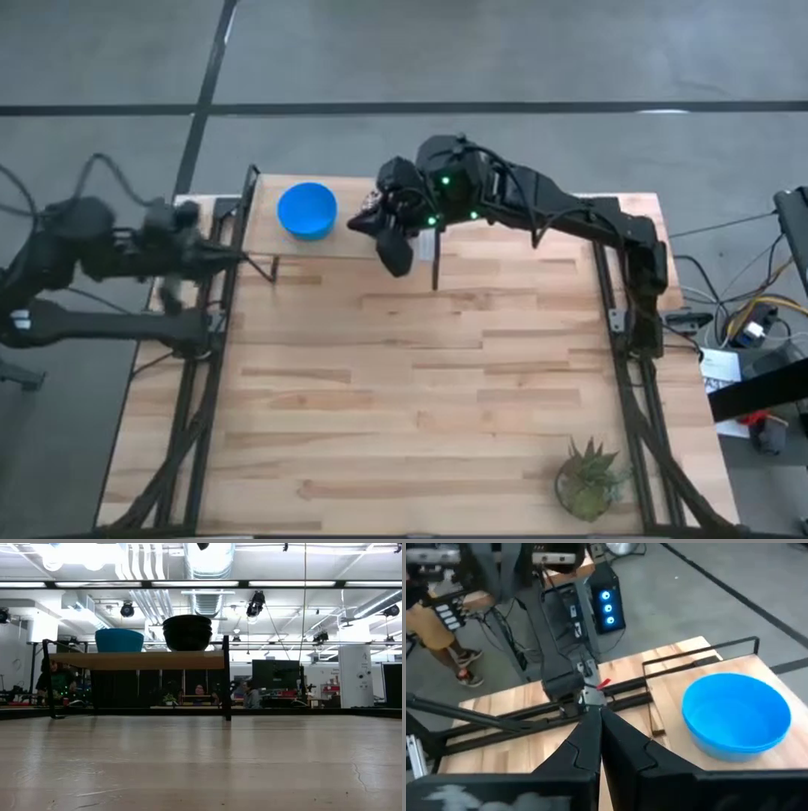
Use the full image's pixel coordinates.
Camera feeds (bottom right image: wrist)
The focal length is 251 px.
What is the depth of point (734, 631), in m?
1.966
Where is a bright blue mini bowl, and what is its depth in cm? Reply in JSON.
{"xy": [735, 711], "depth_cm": 34.3}
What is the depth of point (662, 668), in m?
0.663
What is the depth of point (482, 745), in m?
0.633
